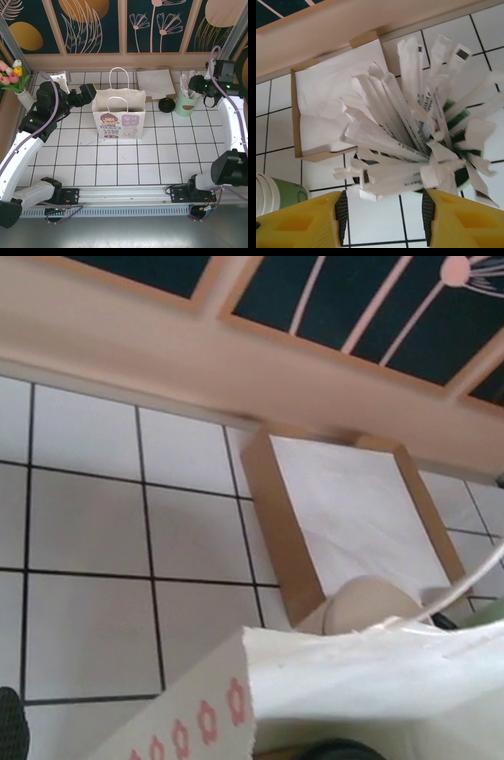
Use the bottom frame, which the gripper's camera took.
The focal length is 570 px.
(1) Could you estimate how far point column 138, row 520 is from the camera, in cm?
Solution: That's 51.7 cm.
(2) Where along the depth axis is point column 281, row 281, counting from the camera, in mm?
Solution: Its depth is about 547 mm.
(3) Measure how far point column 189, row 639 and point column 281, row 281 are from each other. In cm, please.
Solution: That's roughly 34.4 cm.
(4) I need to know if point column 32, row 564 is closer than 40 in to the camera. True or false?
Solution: True.
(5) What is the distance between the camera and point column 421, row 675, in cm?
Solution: About 28.1 cm from the camera.
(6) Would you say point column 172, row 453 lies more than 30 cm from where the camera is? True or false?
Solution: True.
